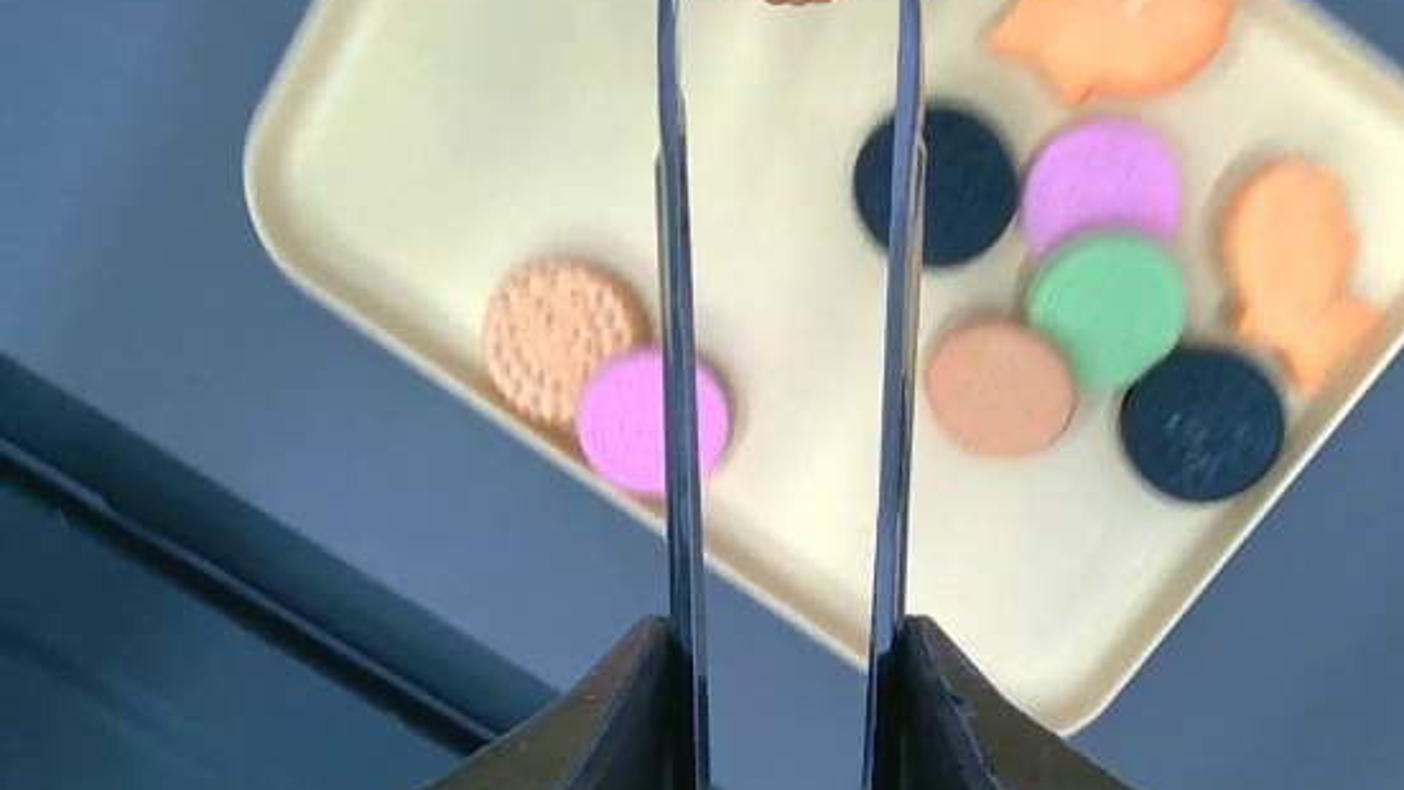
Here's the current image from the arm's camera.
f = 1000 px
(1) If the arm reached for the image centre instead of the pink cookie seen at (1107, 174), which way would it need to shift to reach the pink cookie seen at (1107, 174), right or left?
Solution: Right
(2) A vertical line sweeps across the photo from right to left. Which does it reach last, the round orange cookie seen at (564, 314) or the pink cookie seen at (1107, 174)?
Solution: The round orange cookie
